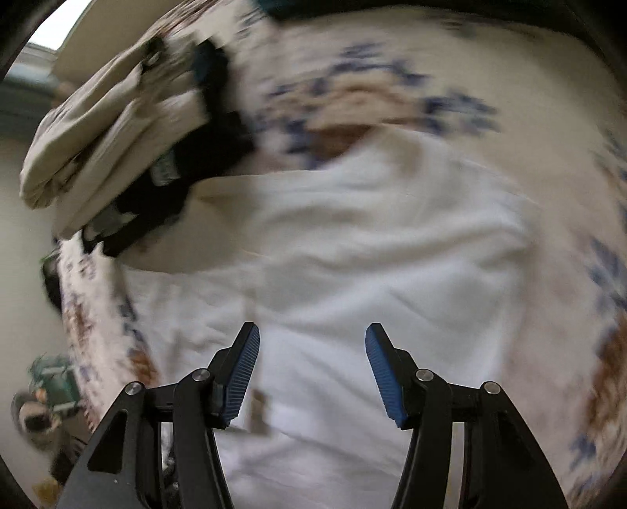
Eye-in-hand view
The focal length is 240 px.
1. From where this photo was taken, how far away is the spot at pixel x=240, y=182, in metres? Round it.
Roughly 0.19 metres.
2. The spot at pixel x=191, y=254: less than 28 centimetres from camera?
Yes.
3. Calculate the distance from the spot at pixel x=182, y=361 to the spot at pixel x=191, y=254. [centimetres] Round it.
Roughly 10 centimetres.
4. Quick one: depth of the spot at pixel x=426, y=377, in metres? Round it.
Roughly 0.07 metres.
